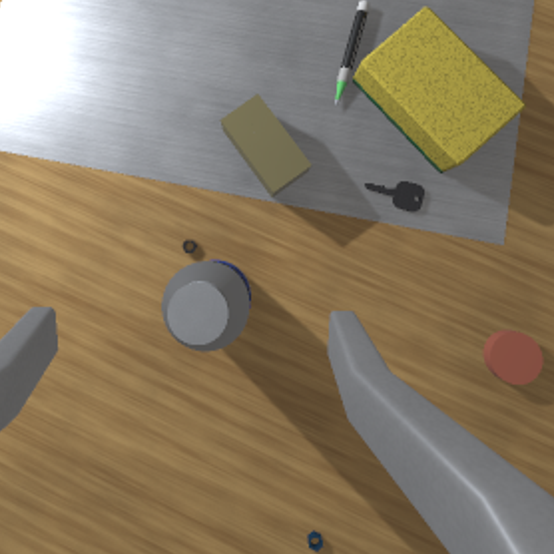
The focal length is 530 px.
What's the range from the camera to the surface at 327,100 in cm?
Approximately 38.8 cm.

Say the depth of the sponge at 437,90. Use cm.
Approximately 35.2 cm.

If I'm looking through this camera, how far away is the pen at 351,48 in cm?
Approximately 37.8 cm.

I'd like the distance from the camera to the block at 266,146. Use cm.
Approximately 35.5 cm.

Which sits in front relative to the camera, the key at 401,194 or the bottle at 206,305?
The bottle.

What is the distance between the camera and the cap at 513,357 in cm?
Approximately 39.0 cm.

Where along the depth axis is the surface at 361,80, counting from the camera in cm?
Approximately 37.2 cm.

